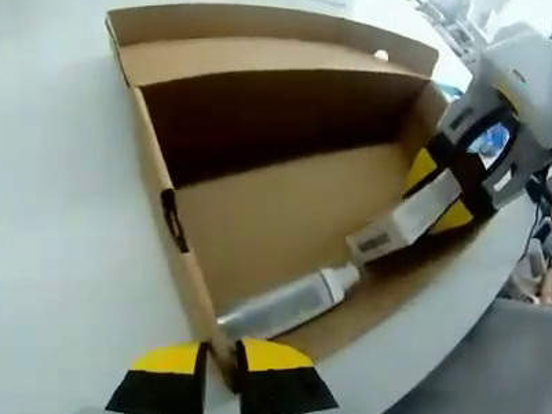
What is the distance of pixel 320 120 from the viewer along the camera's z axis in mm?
241

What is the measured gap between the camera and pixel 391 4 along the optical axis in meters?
0.62

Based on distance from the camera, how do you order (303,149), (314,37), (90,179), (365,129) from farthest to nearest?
(314,37)
(365,129)
(303,149)
(90,179)

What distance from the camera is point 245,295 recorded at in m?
0.19

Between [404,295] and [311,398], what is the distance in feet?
0.37

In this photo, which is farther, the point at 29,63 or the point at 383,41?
the point at 383,41

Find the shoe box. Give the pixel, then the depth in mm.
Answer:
(185, 256), 109 mm

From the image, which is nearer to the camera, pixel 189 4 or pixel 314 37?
pixel 189 4

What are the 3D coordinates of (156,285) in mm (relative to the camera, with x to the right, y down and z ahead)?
(-79, 53, 178)

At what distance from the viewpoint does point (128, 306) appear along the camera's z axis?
165mm

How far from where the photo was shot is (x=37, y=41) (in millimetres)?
207

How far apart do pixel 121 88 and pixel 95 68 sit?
0.04m

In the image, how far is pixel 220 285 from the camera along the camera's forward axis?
0.19m

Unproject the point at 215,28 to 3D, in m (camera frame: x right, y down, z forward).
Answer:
(-0.056, -0.191, 0.263)

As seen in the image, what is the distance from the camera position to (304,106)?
0.705 ft

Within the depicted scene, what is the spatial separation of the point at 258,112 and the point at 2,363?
0.26 metres

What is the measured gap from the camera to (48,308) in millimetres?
141

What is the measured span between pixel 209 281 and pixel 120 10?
255mm
